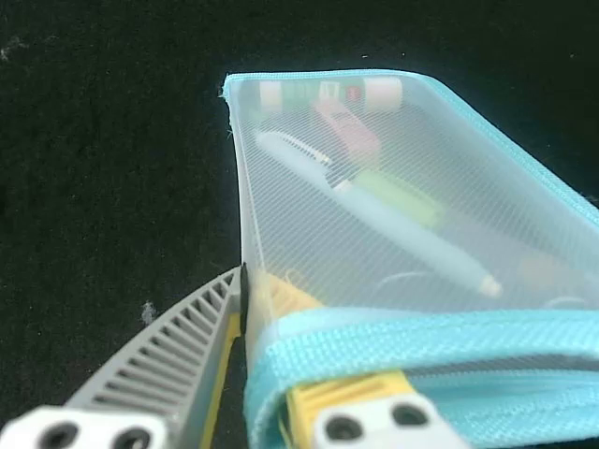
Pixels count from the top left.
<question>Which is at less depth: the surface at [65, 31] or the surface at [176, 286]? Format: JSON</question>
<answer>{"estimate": "surface at [176, 286]"}</answer>
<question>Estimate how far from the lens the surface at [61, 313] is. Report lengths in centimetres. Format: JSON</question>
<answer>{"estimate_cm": 24.1}</answer>
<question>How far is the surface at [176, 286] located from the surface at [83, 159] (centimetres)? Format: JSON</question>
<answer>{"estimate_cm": 9.9}</answer>
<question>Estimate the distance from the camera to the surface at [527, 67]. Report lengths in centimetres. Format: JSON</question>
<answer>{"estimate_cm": 28.4}</answer>
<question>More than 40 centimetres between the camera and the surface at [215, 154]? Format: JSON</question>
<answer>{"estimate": false}</answer>
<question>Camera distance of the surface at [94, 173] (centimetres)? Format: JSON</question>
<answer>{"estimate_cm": 26.1}</answer>
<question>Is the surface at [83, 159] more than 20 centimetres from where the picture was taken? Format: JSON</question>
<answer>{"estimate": true}</answer>
